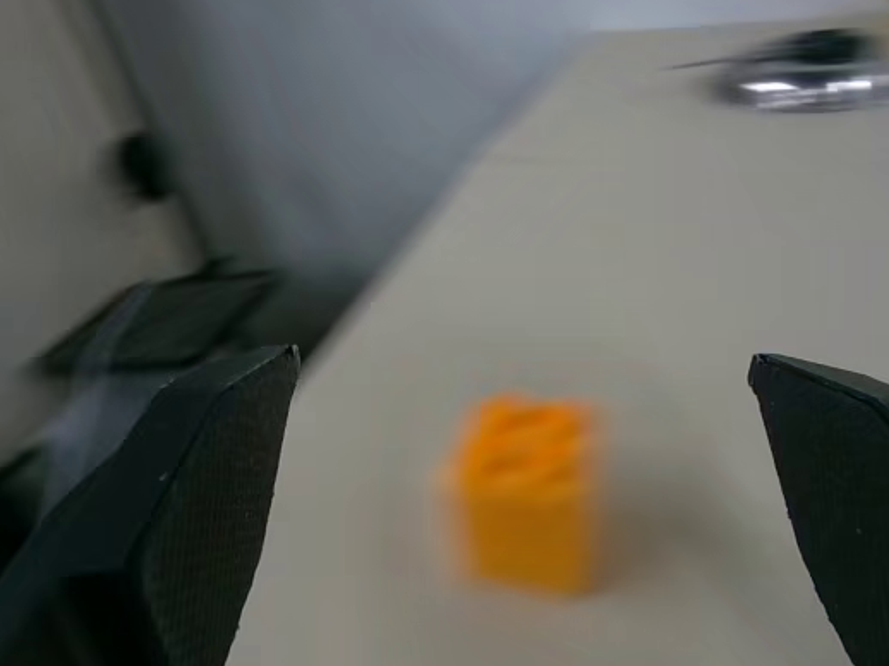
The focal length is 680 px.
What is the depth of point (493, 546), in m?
0.165
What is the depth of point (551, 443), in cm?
16.6
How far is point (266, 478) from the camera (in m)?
0.088
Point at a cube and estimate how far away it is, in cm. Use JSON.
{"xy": [524, 493], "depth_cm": 15.7}
